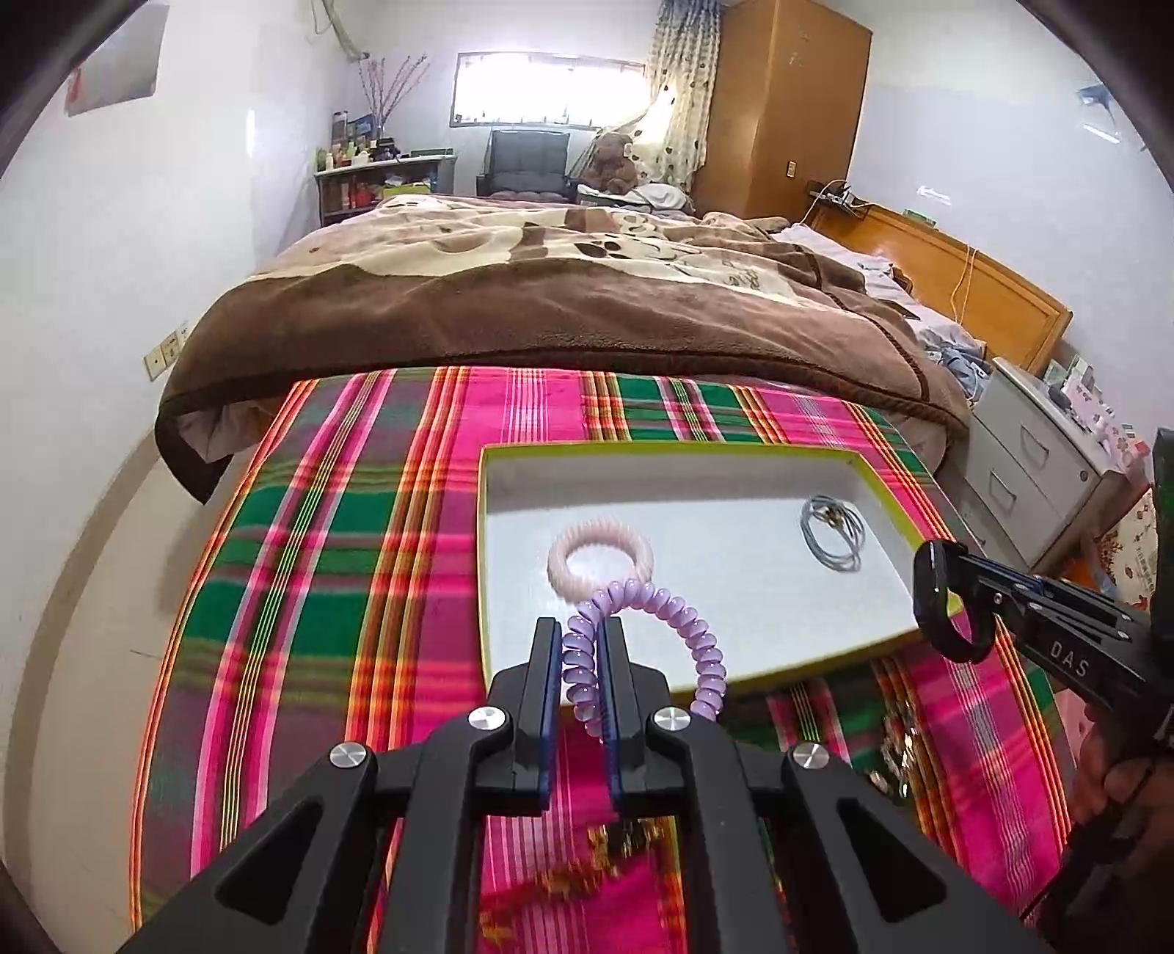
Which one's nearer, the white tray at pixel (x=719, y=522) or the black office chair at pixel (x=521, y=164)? The white tray sits closer.
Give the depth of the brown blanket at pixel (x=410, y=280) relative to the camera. Looks like 64.4 centimeters.
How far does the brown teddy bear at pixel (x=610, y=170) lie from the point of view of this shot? Roughly 204.3 centimeters from the viewpoint.
